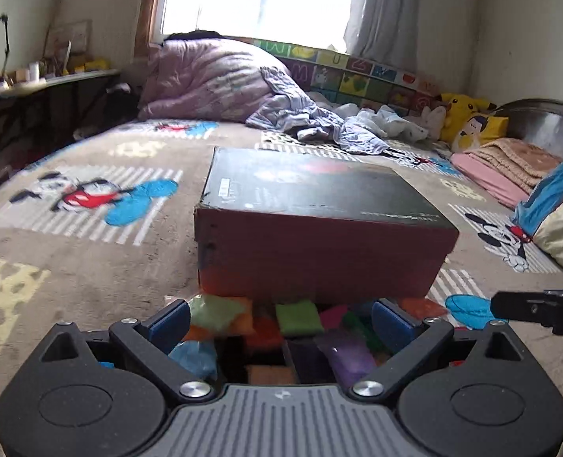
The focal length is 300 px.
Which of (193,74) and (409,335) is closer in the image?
(409,335)

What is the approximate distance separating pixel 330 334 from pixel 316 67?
1.654 meters

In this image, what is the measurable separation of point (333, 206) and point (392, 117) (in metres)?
1.299

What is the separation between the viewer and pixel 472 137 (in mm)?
1309

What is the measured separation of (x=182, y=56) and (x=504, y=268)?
4.461ft

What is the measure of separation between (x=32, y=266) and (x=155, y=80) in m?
1.119

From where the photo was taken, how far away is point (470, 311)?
1.075 feet

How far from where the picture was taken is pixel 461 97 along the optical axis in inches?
59.52

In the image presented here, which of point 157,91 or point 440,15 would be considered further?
point 440,15

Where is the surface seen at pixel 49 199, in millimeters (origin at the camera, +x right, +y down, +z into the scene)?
(-415, -53, 407)

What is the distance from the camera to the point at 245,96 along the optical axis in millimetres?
1109

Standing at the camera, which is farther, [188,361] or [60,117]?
[60,117]

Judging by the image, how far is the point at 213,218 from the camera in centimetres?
24.6

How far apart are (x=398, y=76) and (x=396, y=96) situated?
13.8 cm

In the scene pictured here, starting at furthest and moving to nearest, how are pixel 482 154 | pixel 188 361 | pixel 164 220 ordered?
1. pixel 482 154
2. pixel 164 220
3. pixel 188 361

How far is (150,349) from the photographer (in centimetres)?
7.5

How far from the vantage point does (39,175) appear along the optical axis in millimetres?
494

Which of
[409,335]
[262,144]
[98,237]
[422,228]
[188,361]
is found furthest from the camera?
[262,144]

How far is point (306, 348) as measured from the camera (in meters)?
0.230

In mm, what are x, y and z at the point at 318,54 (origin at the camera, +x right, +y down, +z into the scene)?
(211, -999, 1478)

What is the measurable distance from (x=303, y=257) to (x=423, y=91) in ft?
6.093

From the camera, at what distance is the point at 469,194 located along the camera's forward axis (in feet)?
2.612

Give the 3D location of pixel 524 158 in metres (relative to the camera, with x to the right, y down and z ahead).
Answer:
(0.929, -0.273, 0.823)
